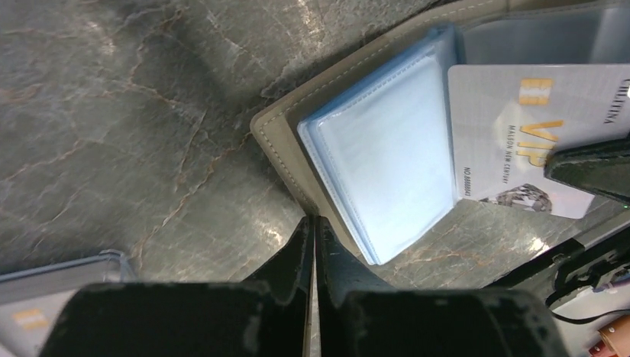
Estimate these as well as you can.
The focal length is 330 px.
Q: depth check: the spot at pixel (92, 196) vs the spot at pixel (479, 237), which is farther
A: the spot at pixel (479, 237)
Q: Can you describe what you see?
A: A black gripper is over a dark marbled surface with an open, stitched holder that has a pale blue panel, and a light card with orange markings is at the right, with another pale item at the lower left.
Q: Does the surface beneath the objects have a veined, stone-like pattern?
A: Yes, the grey surface has veins running across it like marble.
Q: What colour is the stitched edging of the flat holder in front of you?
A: Greyish beige
